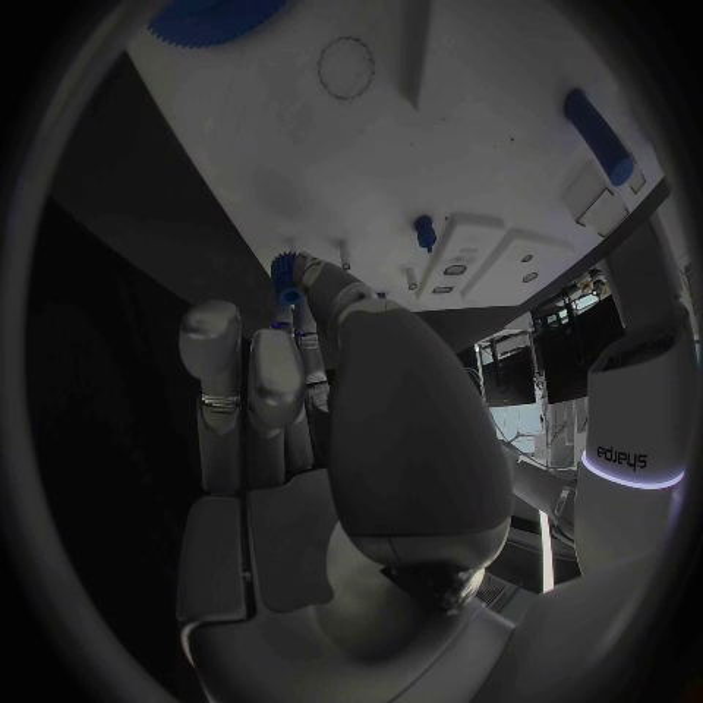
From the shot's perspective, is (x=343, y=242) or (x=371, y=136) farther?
(x=343, y=242)

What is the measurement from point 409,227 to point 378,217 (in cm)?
2.8

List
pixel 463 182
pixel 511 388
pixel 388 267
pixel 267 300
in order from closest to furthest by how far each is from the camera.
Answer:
1. pixel 463 182
2. pixel 388 267
3. pixel 267 300
4. pixel 511 388

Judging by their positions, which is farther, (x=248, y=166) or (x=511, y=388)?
(x=511, y=388)

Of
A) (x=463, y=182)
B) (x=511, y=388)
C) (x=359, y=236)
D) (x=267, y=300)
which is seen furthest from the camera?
(x=511, y=388)

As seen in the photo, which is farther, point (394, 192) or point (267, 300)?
point (267, 300)

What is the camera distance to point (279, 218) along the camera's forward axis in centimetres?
11.8

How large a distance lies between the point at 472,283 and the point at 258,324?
0.302 metres

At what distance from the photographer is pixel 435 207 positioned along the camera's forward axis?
0.118 m

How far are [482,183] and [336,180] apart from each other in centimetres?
9.8

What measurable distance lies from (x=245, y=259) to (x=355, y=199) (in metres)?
0.108

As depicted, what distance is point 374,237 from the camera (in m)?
0.146

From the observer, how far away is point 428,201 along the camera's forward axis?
0.375 ft

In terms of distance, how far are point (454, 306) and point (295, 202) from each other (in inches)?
10.19

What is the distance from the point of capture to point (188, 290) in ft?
0.577

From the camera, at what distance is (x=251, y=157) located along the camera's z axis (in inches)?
3.02

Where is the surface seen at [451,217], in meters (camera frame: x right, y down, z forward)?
(0.079, -0.081, 0.124)

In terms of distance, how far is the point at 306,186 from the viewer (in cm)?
10.0

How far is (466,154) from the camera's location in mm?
79

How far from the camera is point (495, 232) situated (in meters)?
0.124

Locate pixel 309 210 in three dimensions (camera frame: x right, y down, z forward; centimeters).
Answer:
(-2.5, -7.5, 11.6)

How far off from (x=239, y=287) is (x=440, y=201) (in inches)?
8.04

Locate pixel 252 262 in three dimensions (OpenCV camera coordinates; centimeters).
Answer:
(-8.8, -6.5, 16.3)
